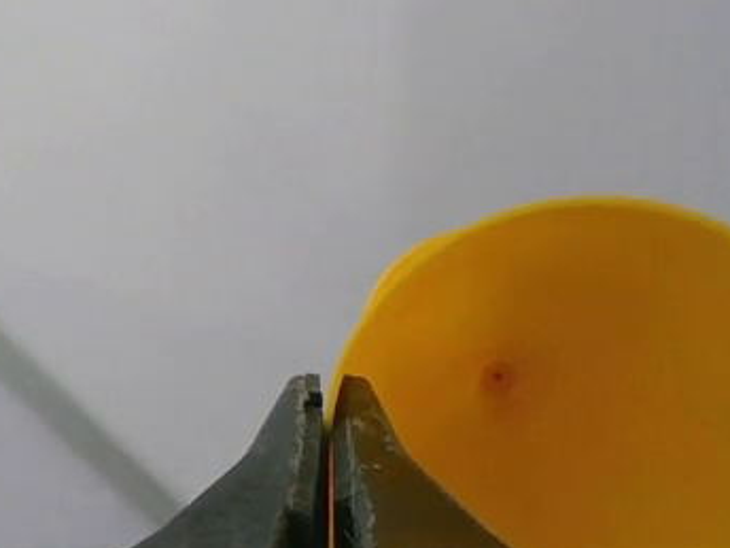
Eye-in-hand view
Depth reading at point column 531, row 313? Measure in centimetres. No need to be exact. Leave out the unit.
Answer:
19
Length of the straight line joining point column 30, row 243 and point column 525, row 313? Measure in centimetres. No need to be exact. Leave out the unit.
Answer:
87
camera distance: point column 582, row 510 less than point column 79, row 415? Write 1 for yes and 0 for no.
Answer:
1
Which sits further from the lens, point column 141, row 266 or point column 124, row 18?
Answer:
point column 141, row 266
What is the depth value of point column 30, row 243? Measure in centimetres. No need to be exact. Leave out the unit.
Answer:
96
